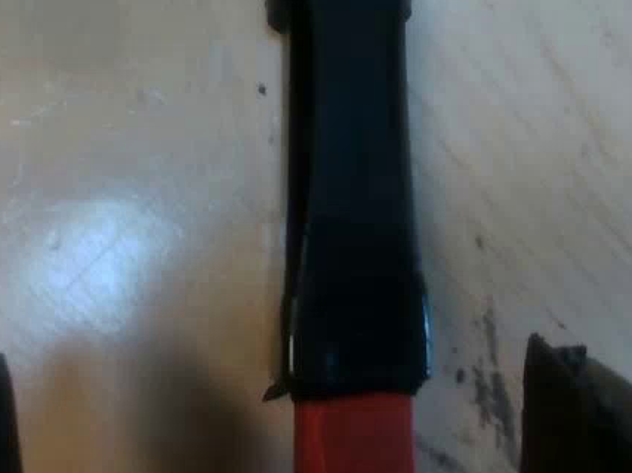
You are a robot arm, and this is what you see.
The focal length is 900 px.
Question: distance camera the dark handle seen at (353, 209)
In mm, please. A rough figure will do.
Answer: 150 mm

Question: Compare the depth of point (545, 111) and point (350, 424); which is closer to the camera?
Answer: point (350, 424)

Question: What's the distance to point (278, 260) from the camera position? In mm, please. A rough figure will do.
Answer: 175 mm

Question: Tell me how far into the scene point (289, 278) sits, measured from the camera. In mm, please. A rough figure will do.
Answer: 153 mm

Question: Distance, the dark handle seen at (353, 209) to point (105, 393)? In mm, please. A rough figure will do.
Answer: 60 mm

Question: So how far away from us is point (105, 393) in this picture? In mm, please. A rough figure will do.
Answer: 169 mm

